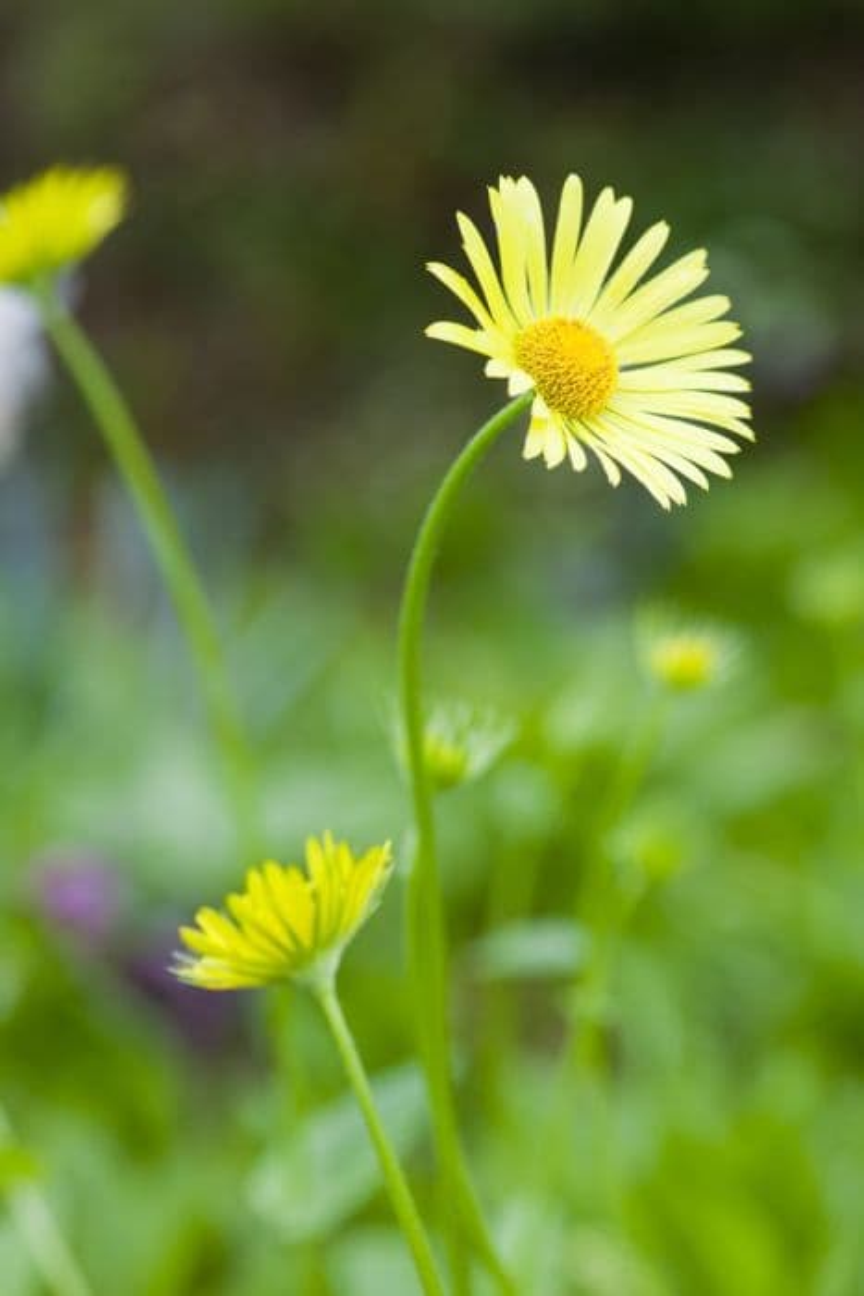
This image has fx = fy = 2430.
How long would the yellow daisy flower near (604, 339) be if I held it up to a ruler?
Answer:
Looks like 51 millimetres.
Is the thin green stalk near (430, 867) or is the green flower stem near (165, 547) the farther one from the camera?
Answer:
It's the green flower stem.
The green leaf near (335, 1159) — depth?
Answer:
461 millimetres from the camera.
